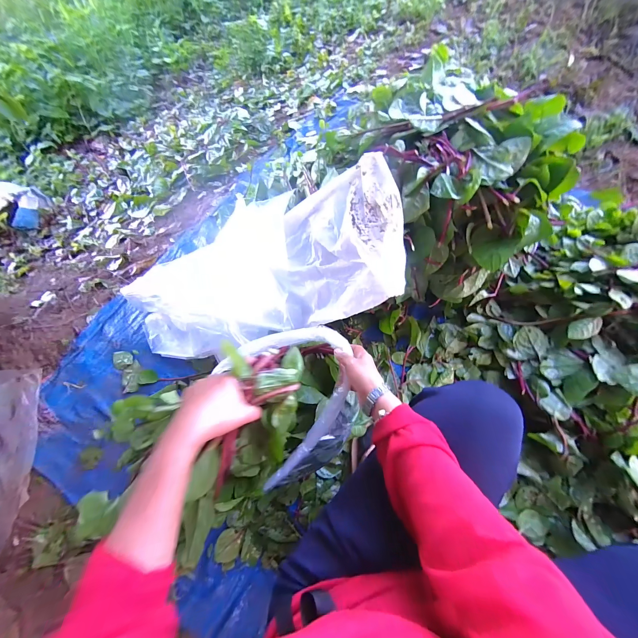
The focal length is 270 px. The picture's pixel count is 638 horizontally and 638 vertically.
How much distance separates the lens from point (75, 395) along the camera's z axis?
2.186 feet

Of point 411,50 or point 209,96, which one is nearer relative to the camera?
point 411,50

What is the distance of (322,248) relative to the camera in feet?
1.871

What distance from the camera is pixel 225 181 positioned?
3.459ft

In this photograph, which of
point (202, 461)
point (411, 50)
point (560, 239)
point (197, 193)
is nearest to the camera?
point (202, 461)

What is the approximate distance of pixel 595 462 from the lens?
61.1cm

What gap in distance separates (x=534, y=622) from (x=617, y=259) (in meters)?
0.796

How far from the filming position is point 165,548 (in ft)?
0.914

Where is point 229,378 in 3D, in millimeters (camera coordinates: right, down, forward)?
(-122, 82, 369)

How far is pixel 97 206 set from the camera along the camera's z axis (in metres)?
1.275

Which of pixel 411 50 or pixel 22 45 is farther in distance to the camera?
pixel 22 45

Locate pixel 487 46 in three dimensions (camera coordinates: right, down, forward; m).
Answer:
(0.734, -1.189, 1.174)

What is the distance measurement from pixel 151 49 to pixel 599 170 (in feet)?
9.187

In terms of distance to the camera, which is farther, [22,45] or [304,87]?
[22,45]

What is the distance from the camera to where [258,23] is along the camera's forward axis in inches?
61.79

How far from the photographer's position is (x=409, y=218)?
531 mm

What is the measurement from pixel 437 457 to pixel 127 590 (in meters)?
0.330

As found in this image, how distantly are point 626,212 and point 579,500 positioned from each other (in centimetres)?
69.2

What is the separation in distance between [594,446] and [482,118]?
28.92 inches

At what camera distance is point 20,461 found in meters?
0.624

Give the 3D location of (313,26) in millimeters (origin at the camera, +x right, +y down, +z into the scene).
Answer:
(-29, -1663, 1531)

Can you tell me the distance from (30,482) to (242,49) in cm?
225.0

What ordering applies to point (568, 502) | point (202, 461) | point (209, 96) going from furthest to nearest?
point (209, 96) > point (568, 502) > point (202, 461)
